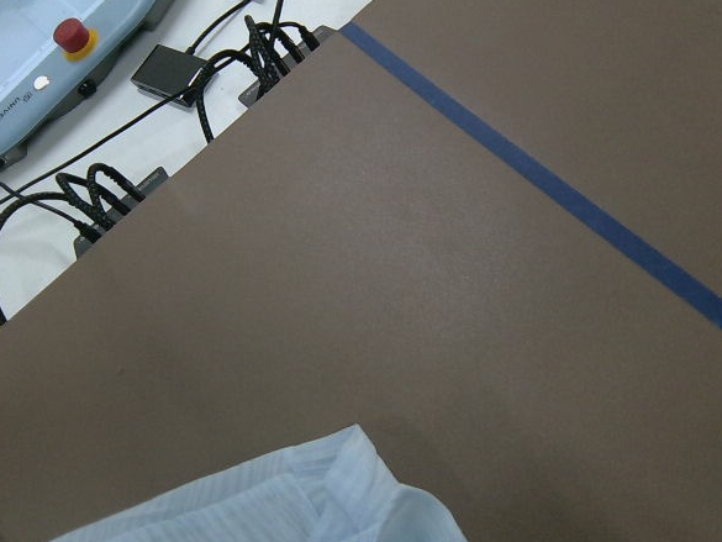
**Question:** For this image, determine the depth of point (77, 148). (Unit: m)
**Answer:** 0.518 metres.

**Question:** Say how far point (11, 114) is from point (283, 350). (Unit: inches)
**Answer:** 16.1 inches.

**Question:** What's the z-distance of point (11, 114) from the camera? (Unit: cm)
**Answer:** 51.2 centimetres.

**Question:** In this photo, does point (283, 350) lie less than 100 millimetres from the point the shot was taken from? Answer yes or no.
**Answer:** No.

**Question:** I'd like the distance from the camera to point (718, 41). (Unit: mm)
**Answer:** 267 millimetres.

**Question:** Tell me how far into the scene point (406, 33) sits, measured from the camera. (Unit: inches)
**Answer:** 12.8 inches.

